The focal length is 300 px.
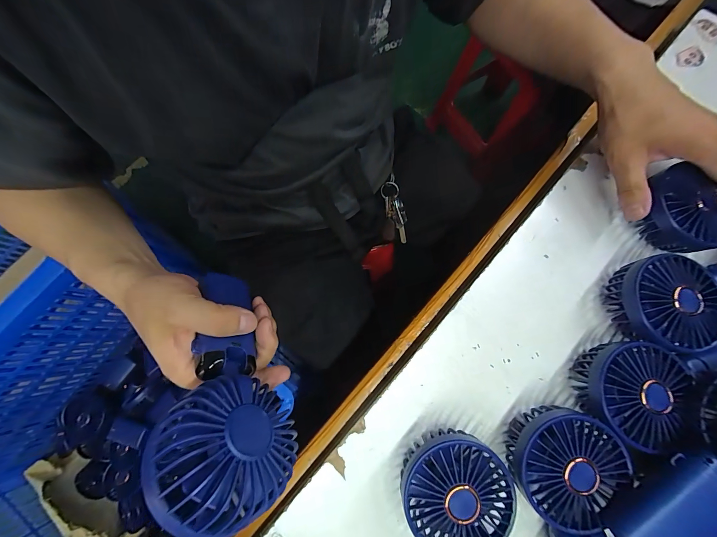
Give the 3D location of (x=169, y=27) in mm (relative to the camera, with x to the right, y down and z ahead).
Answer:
(-118, -151, 189)

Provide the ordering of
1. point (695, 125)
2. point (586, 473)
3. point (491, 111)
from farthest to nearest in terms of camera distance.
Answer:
point (491, 111) → point (695, 125) → point (586, 473)

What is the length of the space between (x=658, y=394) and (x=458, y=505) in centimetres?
18.6

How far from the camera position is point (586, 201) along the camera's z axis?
13.10 inches

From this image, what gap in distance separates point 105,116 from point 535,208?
15.63 inches

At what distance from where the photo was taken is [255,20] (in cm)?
21.6

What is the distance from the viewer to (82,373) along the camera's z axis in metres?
0.754

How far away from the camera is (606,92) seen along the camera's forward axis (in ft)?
0.927

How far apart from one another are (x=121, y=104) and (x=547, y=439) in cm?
41.1

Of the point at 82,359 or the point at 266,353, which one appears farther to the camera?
the point at 82,359

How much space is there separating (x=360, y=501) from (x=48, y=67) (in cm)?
38.9

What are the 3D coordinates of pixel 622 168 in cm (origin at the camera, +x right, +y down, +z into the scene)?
(24.9, -9.4, 28.5)

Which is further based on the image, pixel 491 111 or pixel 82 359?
pixel 491 111

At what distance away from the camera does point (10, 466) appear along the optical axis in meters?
0.710

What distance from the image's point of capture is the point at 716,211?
0.909 feet

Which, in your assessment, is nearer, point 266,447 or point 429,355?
point 266,447

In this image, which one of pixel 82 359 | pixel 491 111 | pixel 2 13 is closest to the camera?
pixel 2 13

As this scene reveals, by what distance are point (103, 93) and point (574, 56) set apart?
0.410m

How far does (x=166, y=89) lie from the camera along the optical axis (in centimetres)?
21.8

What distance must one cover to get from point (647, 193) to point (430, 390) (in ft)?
0.892

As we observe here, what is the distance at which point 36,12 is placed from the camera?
0.526 ft

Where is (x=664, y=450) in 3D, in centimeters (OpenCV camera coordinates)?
(23.8, 14.2, 23.5)

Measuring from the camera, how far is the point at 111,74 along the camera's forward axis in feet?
0.651
